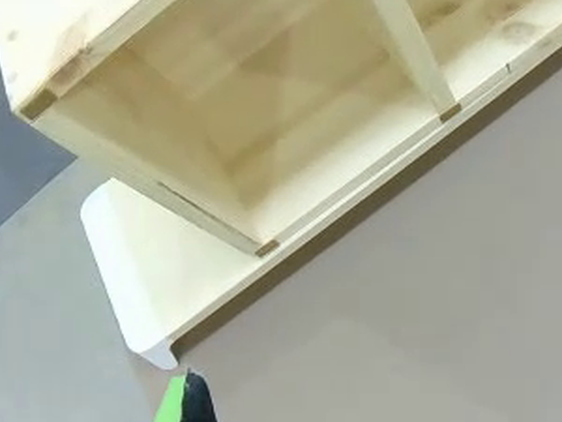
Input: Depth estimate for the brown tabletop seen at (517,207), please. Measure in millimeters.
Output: 550 millimeters
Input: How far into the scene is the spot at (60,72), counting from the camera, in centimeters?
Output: 34.3 centimeters
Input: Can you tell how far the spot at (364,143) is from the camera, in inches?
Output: 22.0 inches
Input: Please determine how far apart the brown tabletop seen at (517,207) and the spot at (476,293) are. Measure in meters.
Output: 0.081 meters
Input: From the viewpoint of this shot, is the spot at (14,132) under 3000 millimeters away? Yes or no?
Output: yes
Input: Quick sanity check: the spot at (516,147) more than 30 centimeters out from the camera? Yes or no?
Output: yes
